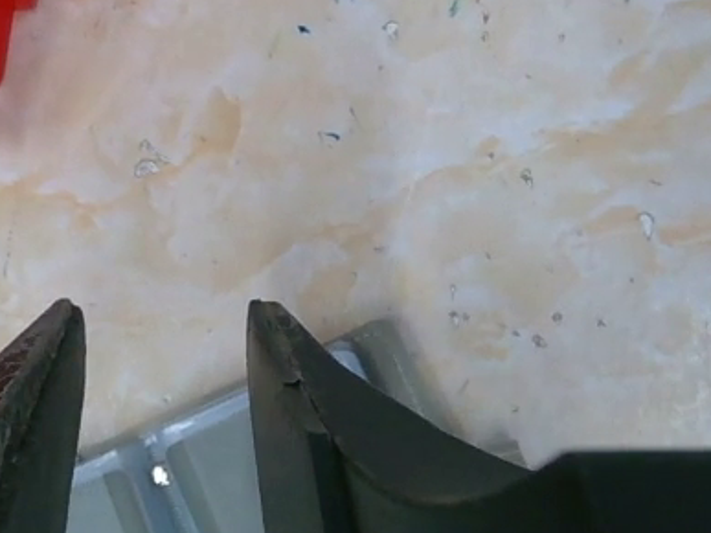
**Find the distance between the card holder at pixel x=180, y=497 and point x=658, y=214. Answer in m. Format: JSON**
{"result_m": 0.144}

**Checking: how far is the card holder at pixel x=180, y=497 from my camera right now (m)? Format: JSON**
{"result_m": 0.218}

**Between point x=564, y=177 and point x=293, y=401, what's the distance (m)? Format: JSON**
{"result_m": 0.142}

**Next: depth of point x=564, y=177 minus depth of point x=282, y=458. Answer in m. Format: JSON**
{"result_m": 0.114}

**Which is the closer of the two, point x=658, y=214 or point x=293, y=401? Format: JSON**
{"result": "point x=293, y=401"}

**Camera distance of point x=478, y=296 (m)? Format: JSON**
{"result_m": 0.222}

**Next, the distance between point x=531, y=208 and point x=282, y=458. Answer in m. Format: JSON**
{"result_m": 0.134}

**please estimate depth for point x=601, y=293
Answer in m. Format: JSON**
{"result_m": 0.217}

